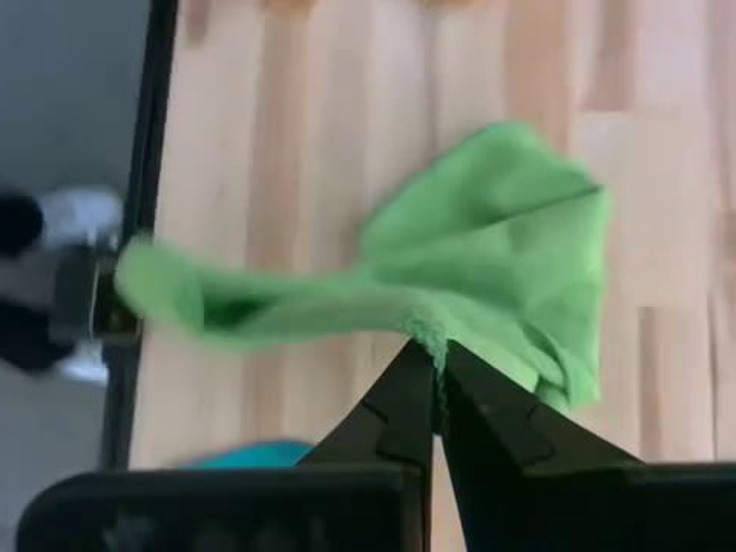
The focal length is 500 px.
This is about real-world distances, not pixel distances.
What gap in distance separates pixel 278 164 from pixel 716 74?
0.302 meters

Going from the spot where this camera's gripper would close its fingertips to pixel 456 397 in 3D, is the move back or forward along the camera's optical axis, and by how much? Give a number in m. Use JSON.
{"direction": "back", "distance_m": 0.021}

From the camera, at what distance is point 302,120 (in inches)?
13.54

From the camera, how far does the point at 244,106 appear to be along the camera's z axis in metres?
0.349

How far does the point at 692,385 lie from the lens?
29.6 centimetres

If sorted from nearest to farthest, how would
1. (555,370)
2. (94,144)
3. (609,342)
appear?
(555,370), (609,342), (94,144)

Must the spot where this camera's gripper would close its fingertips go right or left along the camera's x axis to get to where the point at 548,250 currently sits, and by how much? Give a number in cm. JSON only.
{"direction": "right", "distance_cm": 9.0}

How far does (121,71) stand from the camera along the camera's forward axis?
127.2 centimetres

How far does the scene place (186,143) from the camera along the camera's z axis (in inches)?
13.78

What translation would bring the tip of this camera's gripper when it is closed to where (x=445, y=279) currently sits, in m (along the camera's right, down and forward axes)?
(0.030, -0.016, 0.190)

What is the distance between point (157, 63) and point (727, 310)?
417 mm

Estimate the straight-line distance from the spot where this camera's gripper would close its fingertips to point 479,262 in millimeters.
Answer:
195

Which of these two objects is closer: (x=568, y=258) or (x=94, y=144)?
(x=568, y=258)

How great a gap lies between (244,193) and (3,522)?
3.986ft

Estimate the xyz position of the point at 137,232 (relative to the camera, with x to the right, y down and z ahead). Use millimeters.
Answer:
(-154, -29, 344)

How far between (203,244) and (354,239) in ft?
0.334

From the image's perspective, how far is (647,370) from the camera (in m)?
0.300

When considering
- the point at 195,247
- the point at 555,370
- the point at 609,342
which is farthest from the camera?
the point at 195,247

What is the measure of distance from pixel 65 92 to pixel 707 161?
142.6 cm

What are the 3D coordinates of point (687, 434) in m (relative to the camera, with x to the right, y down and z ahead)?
(0.196, 0.098, 0.293)

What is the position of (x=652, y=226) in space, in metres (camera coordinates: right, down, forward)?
(0.184, -0.032, 0.311)

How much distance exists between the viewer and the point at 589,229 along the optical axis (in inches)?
11.57

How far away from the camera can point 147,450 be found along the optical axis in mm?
327

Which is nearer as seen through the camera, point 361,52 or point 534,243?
point 534,243

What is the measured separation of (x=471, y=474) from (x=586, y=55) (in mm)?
336

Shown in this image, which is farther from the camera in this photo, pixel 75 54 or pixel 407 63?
pixel 75 54

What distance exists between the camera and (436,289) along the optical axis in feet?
0.981
